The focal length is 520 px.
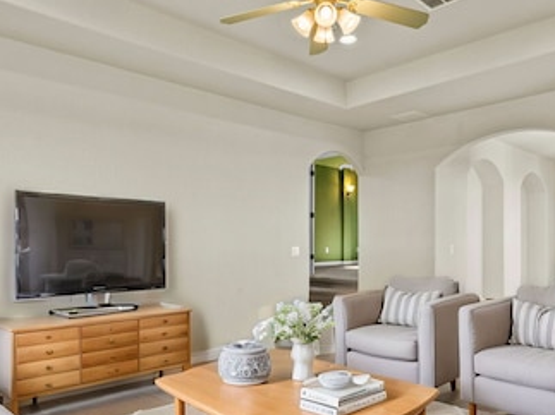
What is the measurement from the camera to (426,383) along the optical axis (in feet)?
11.4

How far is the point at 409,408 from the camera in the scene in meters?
2.18

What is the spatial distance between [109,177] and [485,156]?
4.98 m

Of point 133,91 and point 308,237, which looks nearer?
point 133,91

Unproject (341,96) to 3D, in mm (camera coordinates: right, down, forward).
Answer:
(675, -1154, 5426)

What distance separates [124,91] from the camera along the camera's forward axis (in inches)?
176

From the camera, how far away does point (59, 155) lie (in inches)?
162

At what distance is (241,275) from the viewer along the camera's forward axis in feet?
17.2

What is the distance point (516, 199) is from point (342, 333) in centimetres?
554

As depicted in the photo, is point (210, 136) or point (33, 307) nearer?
point (33, 307)

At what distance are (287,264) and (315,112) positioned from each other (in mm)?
1698

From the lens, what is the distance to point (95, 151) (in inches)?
170

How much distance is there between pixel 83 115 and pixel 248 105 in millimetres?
1704

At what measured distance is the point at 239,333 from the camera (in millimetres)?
5205

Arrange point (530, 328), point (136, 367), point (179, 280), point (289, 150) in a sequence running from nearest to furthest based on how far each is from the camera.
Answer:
1. point (530, 328)
2. point (136, 367)
3. point (179, 280)
4. point (289, 150)

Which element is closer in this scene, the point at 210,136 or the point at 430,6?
the point at 430,6

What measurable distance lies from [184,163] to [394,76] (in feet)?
7.16

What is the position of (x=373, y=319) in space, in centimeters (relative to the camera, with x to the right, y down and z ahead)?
(82, 95, 428)

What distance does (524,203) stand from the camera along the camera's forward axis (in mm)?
9141

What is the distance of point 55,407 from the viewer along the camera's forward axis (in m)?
3.71

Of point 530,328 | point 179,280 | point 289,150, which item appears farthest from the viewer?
point 289,150

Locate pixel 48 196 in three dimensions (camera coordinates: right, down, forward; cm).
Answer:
(-168, -8, 391)

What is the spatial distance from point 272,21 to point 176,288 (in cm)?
247
